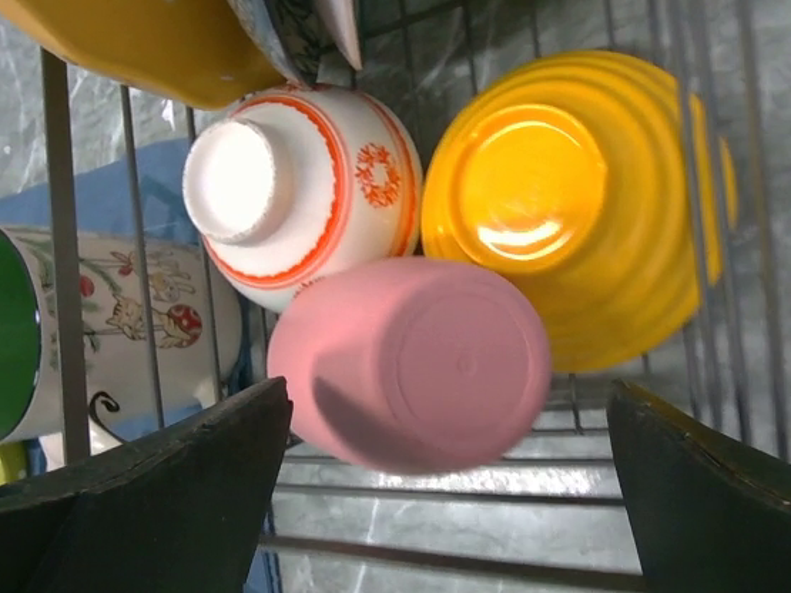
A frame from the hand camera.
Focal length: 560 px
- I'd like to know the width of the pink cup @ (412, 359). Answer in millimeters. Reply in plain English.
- From the image, the width of the pink cup @ (412, 359) is estimated at 57mm.
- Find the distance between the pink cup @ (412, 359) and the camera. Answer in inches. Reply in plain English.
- The estimated depth of the pink cup @ (412, 359) from the camera is 5.3in.
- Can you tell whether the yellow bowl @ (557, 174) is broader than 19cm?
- no
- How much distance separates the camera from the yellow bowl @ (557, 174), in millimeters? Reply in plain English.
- The range from the camera to the yellow bowl @ (557, 174) is 177mm.
